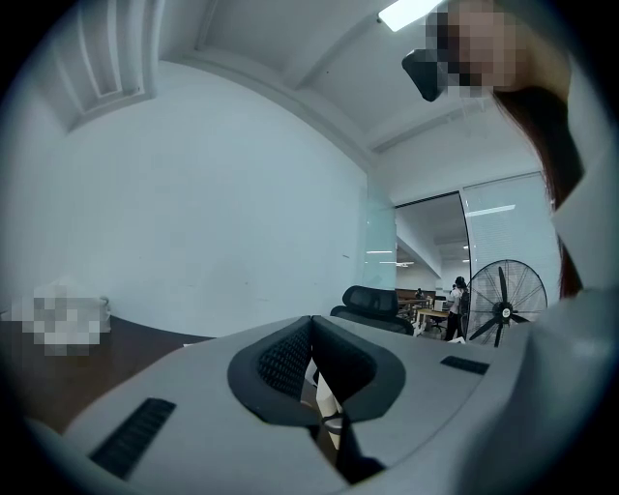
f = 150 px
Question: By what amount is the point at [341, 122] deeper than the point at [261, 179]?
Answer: 3.5 ft

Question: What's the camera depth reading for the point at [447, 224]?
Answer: 10.7 ft

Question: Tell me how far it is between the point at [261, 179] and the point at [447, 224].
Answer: 15.8 ft

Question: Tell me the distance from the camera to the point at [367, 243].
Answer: 5.5 ft

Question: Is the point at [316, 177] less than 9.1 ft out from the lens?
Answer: yes

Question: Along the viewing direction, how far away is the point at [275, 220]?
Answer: 3.3 ft

